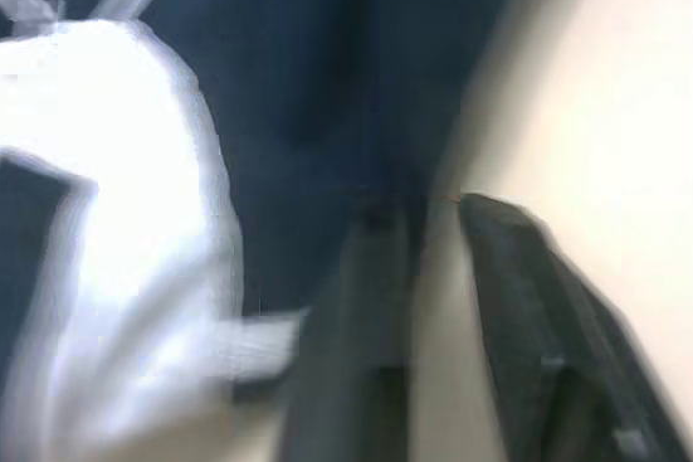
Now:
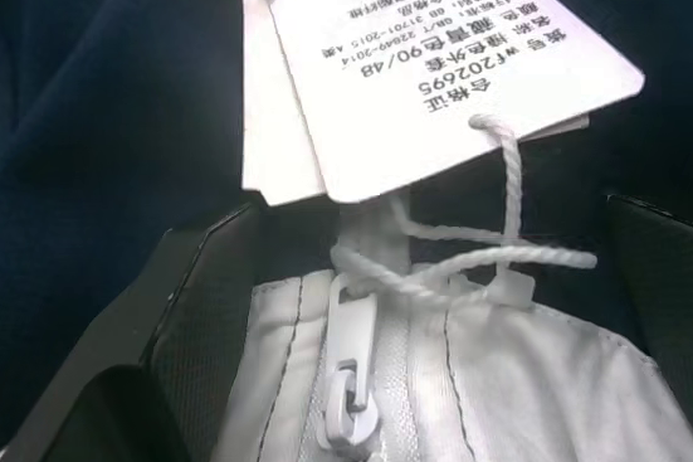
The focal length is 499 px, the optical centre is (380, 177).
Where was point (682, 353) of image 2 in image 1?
on the gripper
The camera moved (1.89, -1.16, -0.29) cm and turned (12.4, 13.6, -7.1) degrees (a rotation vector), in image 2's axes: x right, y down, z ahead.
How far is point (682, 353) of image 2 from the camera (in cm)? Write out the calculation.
Match in image 1: it moves with the camera, so can't triangulate
Estimated depth ≈ 8.1 cm
